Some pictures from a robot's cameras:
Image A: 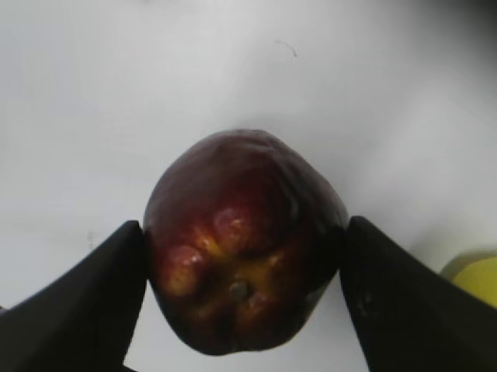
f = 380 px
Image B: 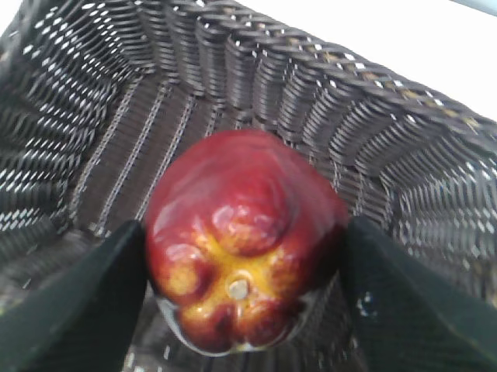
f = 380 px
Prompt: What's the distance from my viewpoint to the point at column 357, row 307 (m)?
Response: 0.112

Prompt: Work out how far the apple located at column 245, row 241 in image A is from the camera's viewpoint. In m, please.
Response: 0.093

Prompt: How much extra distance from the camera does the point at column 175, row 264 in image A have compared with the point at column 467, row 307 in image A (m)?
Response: 0.022

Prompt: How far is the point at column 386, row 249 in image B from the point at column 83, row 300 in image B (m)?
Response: 0.071

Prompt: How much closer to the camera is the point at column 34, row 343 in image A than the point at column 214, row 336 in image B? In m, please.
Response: 0.034

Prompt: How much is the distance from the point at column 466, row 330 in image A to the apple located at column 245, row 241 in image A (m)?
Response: 0.048

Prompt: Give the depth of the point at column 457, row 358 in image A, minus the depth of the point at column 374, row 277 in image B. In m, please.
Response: -0.038

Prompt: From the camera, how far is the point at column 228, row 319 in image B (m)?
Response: 0.095

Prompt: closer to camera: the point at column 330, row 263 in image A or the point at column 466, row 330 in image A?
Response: point at column 466, row 330 in image A

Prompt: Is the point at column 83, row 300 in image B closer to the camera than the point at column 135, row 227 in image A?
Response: yep

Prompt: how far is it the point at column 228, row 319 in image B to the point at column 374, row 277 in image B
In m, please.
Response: 0.039

